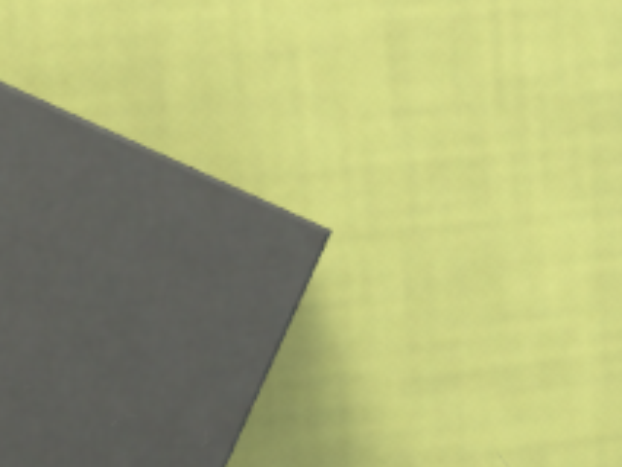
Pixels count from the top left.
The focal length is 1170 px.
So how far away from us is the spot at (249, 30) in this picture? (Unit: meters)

Approximately 0.202 m.

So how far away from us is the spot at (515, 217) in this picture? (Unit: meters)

Approximately 0.213 m.

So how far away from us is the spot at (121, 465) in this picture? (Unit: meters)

Approximately 0.159 m.

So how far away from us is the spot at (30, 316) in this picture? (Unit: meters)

Approximately 0.155 m.

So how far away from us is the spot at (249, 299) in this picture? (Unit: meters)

Approximately 0.160 m.

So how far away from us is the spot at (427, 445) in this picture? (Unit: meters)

Approximately 0.214 m.

